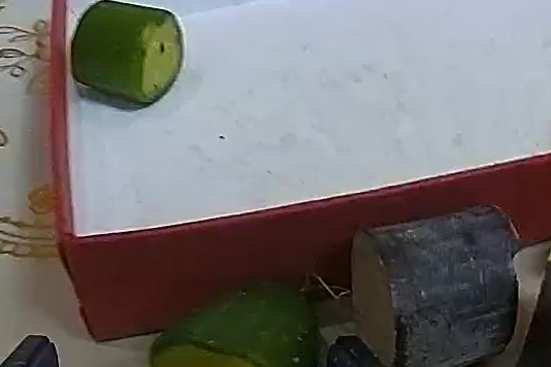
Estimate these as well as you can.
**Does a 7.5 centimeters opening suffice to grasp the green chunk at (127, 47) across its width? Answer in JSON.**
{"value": true}

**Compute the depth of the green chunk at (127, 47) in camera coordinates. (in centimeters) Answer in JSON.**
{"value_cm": 26}

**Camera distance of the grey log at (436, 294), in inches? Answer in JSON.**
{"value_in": 6}

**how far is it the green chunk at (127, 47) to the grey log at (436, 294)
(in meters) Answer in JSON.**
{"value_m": 0.15}

